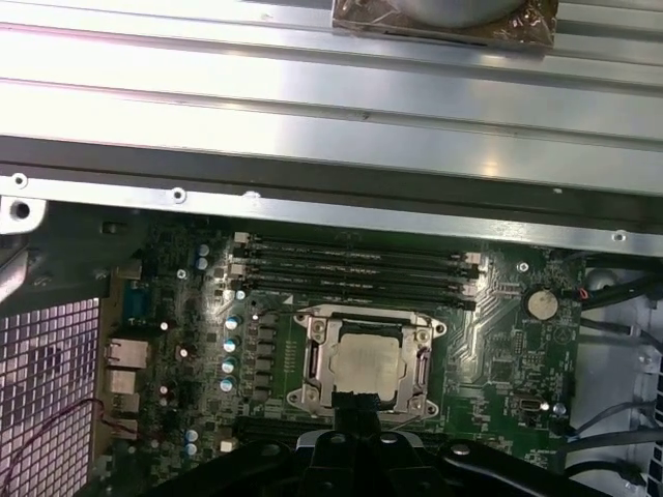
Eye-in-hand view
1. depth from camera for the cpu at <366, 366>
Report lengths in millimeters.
about 273 millimeters
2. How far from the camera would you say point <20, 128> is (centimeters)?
about 29.0 centimeters
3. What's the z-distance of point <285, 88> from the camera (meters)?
about 0.303 meters
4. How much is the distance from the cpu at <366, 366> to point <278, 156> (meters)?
about 0.163 meters
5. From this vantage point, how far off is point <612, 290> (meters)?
about 0.288 meters
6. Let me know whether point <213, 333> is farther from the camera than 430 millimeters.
no
